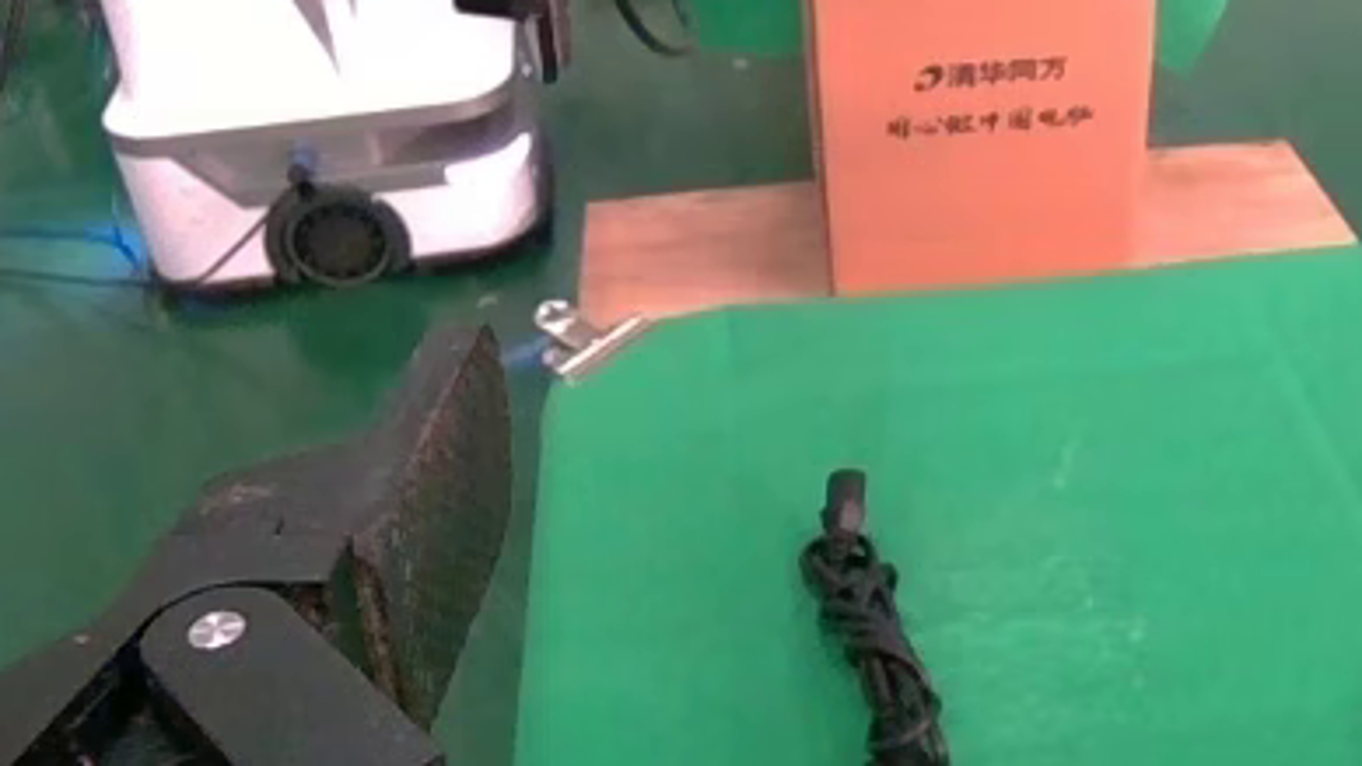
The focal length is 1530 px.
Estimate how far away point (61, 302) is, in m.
2.40
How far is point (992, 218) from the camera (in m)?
1.99
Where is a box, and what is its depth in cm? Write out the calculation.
Position in the image: (975, 33)
Edges: (814, 73), (1153, 54)
Size in pixels = √((1153 - 814)² + (73 - 54)²) = 340 px
Real size ≈ 41.2 cm
Distance from the camera = focal length · real size / size in pixels = 1530 · 41.2 / 340 = 185.4 cm
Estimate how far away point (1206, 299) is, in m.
0.99
